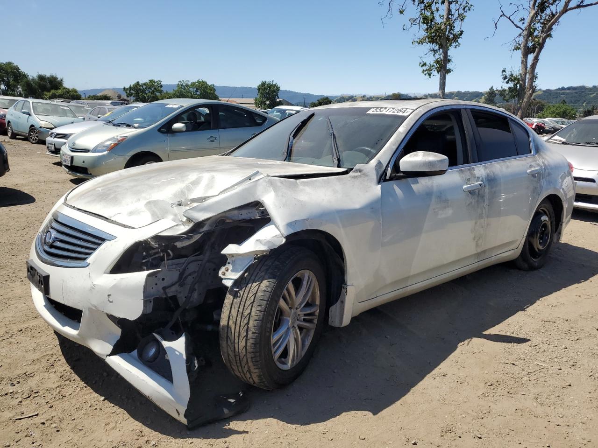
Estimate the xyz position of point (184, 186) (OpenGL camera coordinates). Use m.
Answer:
(-0.71, 0.23, -2.80)

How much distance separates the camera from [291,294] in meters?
2.62

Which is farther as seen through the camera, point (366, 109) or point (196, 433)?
point (366, 109)

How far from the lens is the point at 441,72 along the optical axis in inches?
543

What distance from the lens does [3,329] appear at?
3.18 metres

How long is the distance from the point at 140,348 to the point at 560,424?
2.35 metres

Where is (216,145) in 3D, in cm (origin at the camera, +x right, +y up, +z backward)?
(-151, 142, -827)

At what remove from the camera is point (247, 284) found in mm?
2430

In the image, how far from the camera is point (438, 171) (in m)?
3.23

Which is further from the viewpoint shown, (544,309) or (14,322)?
(544,309)

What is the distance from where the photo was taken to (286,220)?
2.46 metres

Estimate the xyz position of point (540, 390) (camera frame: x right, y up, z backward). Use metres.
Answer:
(1.50, -1.04, -2.82)

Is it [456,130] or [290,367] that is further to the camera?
[456,130]

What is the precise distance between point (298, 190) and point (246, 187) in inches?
12.7

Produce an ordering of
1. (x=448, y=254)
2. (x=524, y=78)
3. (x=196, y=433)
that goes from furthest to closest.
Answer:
(x=524, y=78) > (x=448, y=254) > (x=196, y=433)

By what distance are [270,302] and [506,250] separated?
111 inches

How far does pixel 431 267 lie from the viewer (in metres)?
3.43

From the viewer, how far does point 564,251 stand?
19.0ft

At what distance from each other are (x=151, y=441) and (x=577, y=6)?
1575 centimetres

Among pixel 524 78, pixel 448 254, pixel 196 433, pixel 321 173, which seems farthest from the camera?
pixel 524 78

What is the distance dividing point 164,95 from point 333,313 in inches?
2405

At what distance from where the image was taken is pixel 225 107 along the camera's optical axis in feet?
28.3

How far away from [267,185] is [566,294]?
3.40 m
